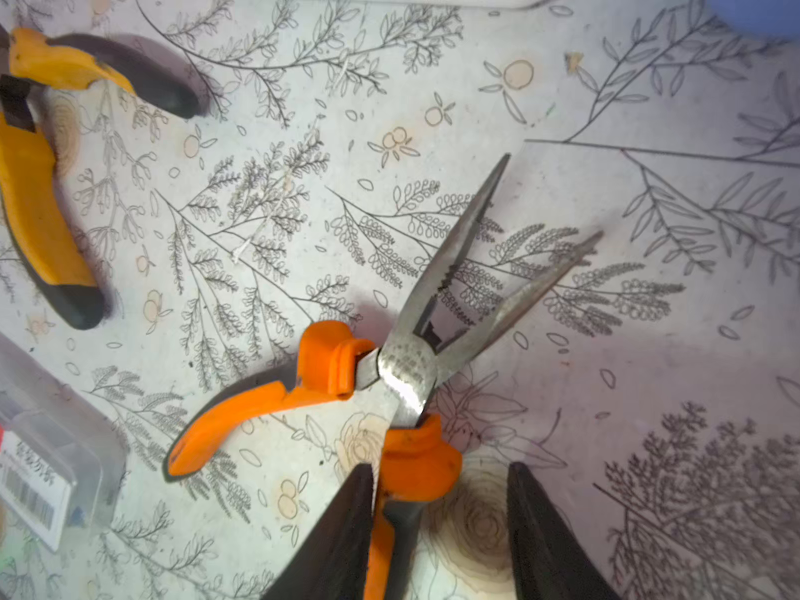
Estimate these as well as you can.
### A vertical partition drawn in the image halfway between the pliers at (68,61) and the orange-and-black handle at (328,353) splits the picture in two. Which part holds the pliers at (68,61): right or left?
left

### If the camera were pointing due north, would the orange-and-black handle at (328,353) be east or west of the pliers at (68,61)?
east

